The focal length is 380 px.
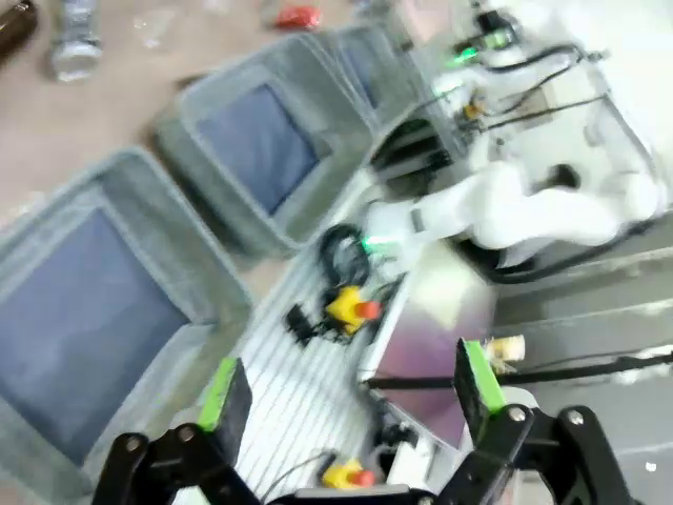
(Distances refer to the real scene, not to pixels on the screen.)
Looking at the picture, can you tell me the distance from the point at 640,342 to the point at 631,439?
1.021 metres

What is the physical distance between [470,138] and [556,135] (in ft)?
5.509

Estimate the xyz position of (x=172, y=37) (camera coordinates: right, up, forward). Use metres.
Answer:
(-0.227, 0.306, 0.434)

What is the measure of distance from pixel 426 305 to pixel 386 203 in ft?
1.014

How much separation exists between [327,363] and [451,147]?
153.1cm

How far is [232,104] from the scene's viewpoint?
0.500m

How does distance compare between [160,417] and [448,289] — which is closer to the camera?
[160,417]

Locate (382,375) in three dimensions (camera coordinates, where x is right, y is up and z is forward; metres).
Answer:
(0.106, -0.270, 0.849)

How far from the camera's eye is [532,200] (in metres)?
0.727

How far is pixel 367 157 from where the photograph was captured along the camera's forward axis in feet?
1.861

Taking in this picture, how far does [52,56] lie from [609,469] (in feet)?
1.731

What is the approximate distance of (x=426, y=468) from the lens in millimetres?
869

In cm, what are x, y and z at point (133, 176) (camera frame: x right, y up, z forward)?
(-19.5, 7.8, 32.5)

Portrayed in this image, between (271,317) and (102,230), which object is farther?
(271,317)

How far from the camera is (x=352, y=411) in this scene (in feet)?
2.762

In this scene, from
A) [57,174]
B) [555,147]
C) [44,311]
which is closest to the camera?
[44,311]

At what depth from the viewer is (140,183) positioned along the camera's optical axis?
0.329m

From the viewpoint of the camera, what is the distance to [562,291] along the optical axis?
10.979 ft

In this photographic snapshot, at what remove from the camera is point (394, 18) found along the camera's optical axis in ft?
5.306

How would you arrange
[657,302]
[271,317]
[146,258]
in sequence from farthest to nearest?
[657,302], [271,317], [146,258]

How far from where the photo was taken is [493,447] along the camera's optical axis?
8.5 centimetres

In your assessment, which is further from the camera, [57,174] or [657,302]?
[657,302]

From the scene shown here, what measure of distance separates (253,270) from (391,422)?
1.823ft
